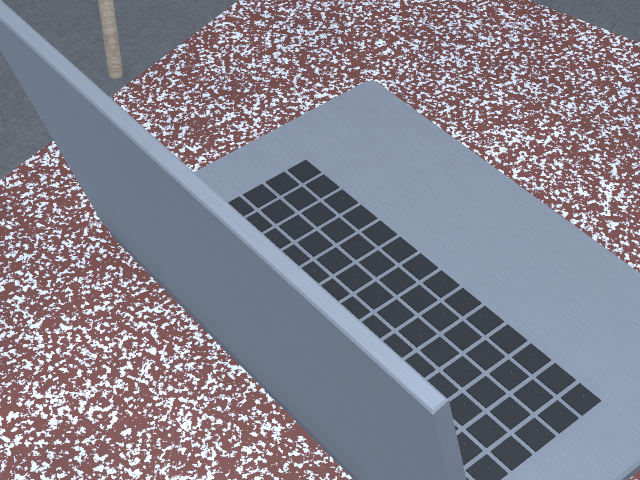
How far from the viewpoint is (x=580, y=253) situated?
761 millimetres

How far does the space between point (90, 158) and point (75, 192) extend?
0.555 ft

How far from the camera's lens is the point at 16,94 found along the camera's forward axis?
232.2 cm

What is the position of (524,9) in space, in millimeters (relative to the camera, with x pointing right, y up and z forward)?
(165, 186, 966)

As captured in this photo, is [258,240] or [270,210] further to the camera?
[270,210]

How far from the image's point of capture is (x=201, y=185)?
50.5 cm

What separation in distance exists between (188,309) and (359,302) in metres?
0.105

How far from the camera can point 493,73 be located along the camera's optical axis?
2.978 ft

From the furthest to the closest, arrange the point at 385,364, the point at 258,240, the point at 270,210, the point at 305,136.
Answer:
the point at 305,136 > the point at 270,210 > the point at 258,240 > the point at 385,364

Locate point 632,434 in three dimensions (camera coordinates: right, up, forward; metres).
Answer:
(0.173, -0.108, 0.665)

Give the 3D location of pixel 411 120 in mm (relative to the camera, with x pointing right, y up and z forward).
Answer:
(65, 85, 850)

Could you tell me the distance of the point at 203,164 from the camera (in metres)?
0.833

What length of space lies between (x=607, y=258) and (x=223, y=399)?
10.21 inches

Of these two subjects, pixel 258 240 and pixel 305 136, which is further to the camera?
pixel 305 136

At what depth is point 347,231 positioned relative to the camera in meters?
0.771

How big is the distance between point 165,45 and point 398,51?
1577 mm

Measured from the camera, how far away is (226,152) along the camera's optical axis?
842 mm

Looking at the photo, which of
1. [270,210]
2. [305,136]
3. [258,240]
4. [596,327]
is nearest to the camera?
[258,240]

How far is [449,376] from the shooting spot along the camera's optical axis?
0.691 meters

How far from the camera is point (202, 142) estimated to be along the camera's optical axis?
0.849 m

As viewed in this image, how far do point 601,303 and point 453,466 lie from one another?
0.292m

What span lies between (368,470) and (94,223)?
0.936ft

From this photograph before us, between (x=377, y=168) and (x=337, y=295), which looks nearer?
(x=337, y=295)
